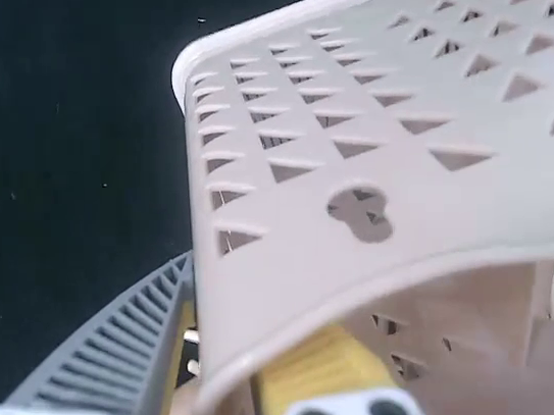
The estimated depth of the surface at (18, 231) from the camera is 23.4 centimeters.
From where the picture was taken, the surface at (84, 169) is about 23.4 centimeters away.
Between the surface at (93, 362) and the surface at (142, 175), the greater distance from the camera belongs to the surface at (142, 175).
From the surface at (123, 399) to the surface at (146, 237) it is 16.2 centimeters.
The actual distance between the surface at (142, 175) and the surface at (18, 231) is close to 7.1 centimeters.
